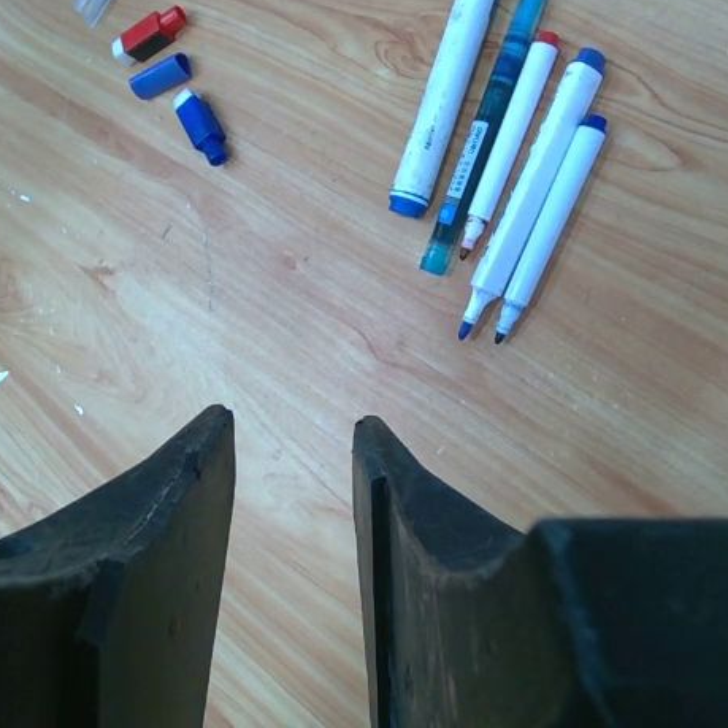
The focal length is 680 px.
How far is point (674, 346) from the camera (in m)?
0.23
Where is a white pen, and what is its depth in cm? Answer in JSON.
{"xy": [589, 137], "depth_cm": 23.6}
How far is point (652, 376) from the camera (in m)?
0.23
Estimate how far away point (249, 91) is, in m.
0.31
